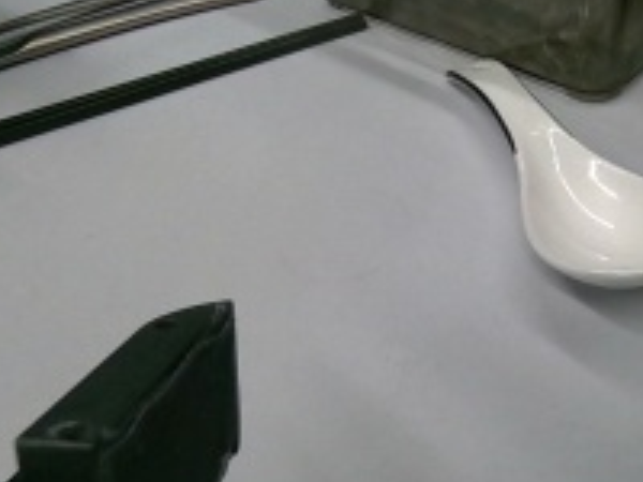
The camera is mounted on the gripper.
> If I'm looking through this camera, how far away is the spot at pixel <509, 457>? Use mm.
141 mm
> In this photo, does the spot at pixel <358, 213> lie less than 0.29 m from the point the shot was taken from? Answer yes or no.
yes
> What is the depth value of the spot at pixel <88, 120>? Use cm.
28.6 cm
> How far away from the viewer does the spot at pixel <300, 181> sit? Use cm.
22.8 cm
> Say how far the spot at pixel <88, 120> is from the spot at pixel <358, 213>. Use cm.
13.1 cm
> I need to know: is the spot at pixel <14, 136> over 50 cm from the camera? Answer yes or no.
no
